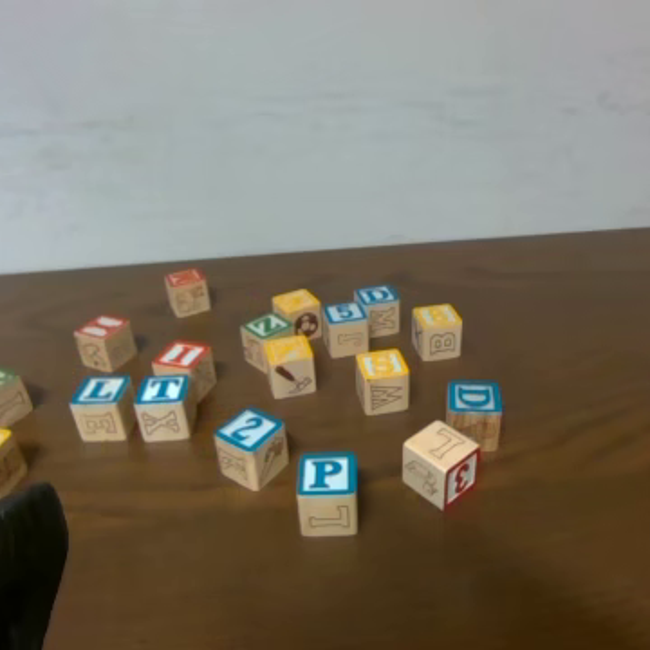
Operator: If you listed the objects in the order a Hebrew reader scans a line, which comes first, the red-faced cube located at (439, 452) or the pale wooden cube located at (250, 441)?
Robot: the red-faced cube
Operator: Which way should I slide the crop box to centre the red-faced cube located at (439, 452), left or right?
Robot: right
